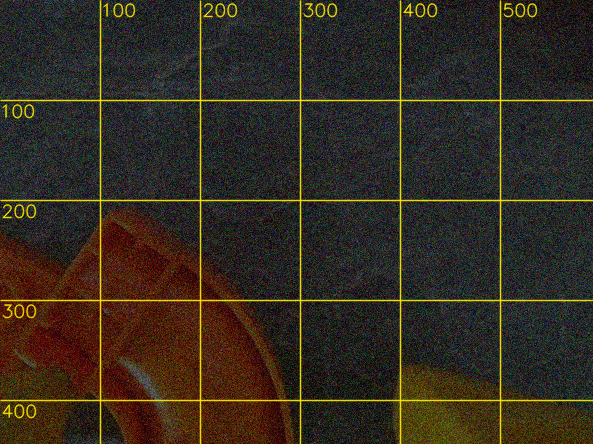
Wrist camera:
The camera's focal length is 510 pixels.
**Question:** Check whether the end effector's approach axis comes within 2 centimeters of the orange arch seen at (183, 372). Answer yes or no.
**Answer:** Yes

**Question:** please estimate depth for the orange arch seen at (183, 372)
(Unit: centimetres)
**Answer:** 9.6

